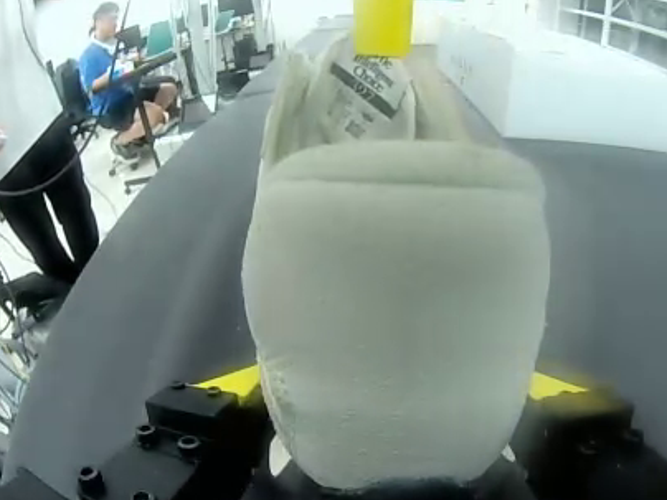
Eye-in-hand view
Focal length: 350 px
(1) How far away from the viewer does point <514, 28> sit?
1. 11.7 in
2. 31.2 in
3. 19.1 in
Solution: 3
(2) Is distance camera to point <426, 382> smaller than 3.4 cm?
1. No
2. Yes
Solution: 1
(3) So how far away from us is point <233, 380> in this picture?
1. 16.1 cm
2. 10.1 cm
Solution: 2
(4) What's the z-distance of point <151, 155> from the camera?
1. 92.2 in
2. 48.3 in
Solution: 1
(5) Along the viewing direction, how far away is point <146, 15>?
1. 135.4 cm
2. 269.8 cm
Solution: 2
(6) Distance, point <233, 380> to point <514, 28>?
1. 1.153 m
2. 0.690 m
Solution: 2
